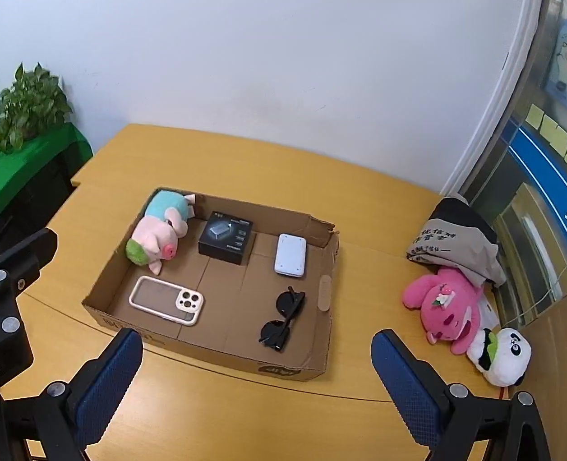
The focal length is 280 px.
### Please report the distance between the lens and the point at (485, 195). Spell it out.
eighty-one centimetres

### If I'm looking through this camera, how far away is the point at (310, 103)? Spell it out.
eighty-four centimetres

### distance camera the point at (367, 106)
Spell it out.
eighty centimetres

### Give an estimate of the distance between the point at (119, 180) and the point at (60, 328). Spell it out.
forty-seven centimetres

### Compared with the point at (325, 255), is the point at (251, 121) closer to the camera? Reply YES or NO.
NO

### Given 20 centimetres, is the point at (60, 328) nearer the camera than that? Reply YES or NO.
NO

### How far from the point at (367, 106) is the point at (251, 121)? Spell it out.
forty centimetres

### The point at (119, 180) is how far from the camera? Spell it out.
seventy-two centimetres

